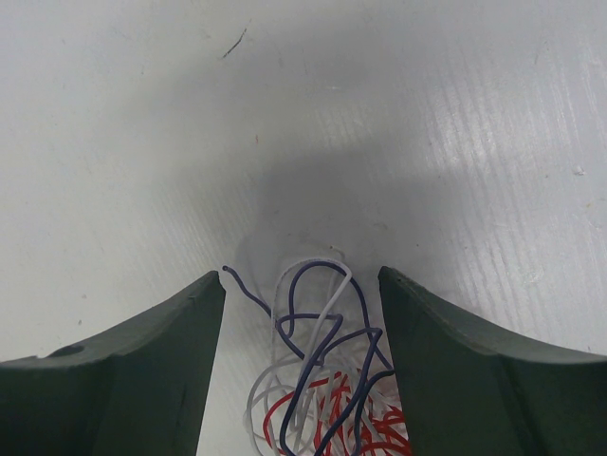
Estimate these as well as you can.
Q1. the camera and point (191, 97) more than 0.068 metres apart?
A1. Yes

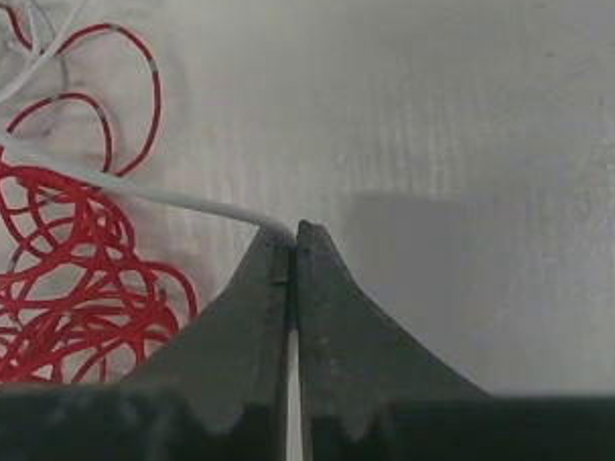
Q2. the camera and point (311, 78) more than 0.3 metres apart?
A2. No

